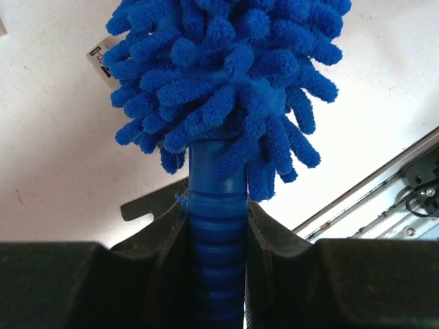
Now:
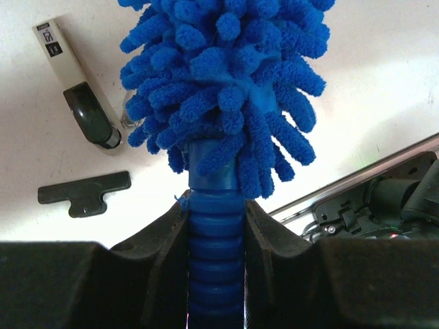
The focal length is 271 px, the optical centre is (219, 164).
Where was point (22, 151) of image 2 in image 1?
[99, 174]
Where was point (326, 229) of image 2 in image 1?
[424, 192]
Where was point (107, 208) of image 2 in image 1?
hidden
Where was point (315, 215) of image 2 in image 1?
[406, 180]
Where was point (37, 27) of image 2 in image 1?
[90, 53]
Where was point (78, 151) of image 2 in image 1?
[149, 163]
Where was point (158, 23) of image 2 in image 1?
moved
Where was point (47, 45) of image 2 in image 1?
[103, 67]
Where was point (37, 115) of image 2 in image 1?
[105, 138]
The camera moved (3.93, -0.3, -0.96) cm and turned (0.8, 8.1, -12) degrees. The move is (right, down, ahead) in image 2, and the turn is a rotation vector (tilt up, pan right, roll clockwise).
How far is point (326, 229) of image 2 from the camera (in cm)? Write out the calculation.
In image 1: (424, 192)
Lens distortion: small
With the camera's turn undone = (424, 192) rotated by (-0.8, -8.1, 12) degrees = (360, 228)
Parallax in x = 360 - 326 = 34 px
Pixels from centre = 360 - 219 = 141 px
Depth = (focal length * move right - pixels from centre * move ahead) / parallax = (271 * 3.93 - 141 * (-0.96)) / 34 = (1065.03 - (-135.36)) / 34 = 1200.39 / 34 = 35.3 cm
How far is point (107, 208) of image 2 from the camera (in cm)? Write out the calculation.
In image 1: hidden, so can't triangulate
Depth by eye ~ 31.7 cm
